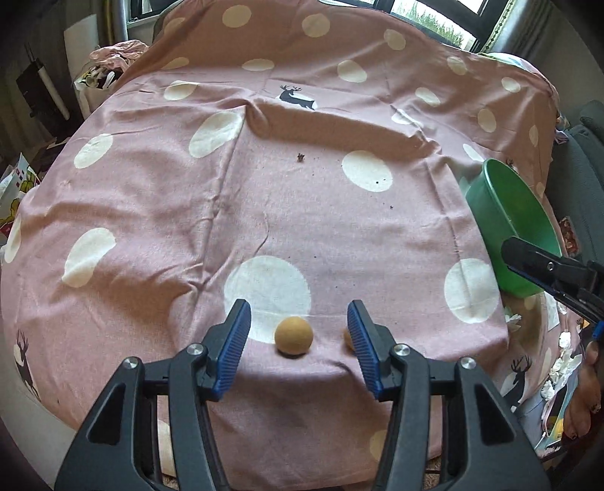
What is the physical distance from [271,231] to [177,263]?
0.086m

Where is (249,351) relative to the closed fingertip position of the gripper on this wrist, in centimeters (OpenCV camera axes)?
(-3.3, 2.9, 0.0)

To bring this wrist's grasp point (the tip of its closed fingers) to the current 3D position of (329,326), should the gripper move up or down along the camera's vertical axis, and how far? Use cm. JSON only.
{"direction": "down", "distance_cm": 2.5}

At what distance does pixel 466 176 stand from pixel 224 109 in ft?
1.202

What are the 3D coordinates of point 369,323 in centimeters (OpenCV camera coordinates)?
(3.0, 3.4, 9.7)

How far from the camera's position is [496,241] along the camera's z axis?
0.608 feet

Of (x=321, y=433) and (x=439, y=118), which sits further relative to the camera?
(x=439, y=118)

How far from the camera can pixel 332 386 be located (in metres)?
0.119

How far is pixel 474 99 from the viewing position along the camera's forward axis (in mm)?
396

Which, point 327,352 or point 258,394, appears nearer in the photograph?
point 258,394

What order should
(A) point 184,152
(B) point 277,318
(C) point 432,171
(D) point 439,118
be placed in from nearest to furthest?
(B) point 277,318 → (A) point 184,152 → (C) point 432,171 → (D) point 439,118

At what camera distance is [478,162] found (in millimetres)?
322

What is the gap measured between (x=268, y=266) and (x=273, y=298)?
26mm

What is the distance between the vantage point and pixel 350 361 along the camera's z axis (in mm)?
132

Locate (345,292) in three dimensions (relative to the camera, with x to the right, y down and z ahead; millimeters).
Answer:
(35, 37, 182)

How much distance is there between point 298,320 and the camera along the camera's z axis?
143 mm

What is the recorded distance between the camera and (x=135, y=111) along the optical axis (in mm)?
234

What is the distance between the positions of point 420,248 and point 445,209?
0.225 feet

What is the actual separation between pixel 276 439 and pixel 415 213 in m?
0.253

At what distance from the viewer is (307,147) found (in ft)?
0.856

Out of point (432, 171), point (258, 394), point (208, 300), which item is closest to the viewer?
point (258, 394)

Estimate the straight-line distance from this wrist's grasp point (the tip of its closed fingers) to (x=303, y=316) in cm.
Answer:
4.0

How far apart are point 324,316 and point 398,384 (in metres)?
0.107

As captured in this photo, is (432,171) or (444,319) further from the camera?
(432,171)

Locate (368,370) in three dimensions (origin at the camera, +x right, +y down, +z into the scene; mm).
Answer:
(26, 48, 79)

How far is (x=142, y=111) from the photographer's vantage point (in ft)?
0.772

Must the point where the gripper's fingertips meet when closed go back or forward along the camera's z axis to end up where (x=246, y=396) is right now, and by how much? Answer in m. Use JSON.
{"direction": "back", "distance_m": 0.019}
